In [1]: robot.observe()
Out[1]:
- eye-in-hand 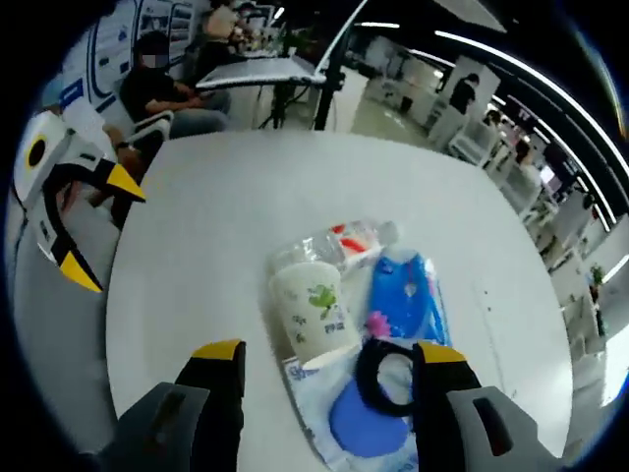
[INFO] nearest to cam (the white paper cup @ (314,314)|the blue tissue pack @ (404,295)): The white paper cup.
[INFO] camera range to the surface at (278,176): 0.339 metres.
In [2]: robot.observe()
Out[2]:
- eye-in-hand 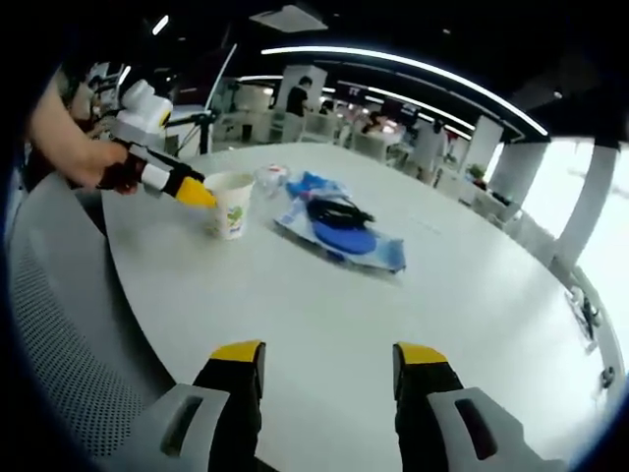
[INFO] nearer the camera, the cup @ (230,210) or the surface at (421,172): The cup @ (230,210).
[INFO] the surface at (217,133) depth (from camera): 3.520 metres.
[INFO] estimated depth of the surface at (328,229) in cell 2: 0.340 metres.
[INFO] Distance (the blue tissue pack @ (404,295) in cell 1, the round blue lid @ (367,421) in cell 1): 0.155 metres.
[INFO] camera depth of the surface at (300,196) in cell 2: 0.383 metres.
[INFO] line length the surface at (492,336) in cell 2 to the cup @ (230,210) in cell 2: 0.448 metres.
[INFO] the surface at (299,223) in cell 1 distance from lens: 0.291 metres.
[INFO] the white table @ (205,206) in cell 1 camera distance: 0.271 metres.
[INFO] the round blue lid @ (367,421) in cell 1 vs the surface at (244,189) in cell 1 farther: The surface at (244,189) in cell 1.
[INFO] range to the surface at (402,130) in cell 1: 2.715 metres.
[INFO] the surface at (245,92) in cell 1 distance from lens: 1.112 metres.
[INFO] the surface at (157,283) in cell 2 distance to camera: 0.183 metres.
